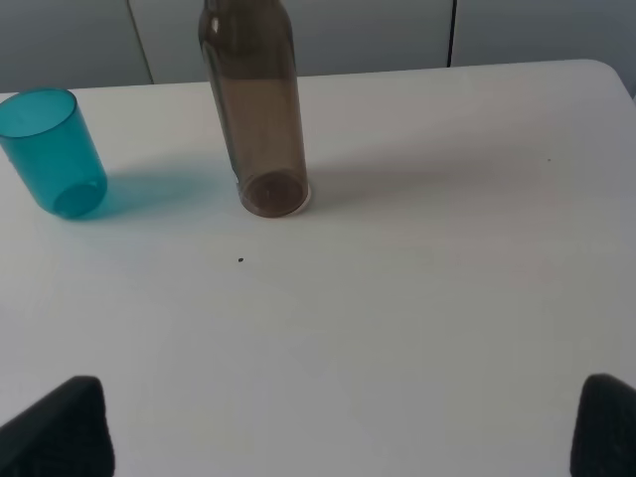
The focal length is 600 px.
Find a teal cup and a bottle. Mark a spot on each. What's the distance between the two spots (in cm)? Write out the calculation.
Teal cup: pixel (53, 151), depth ~ 49.3 cm
Bottle: pixel (260, 110), depth ~ 45.1 cm
Offset across the image ~ 17.3 cm
Depth offset = 49.3 - 45.1 = 4.2 cm
Distance = sqrt(offset across the image**2 + depth offset**2) = sqrt(17.3**2 + 4.2**2) = 17.8 cm
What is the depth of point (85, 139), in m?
0.518
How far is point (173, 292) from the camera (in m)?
0.473
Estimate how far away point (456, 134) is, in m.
0.587
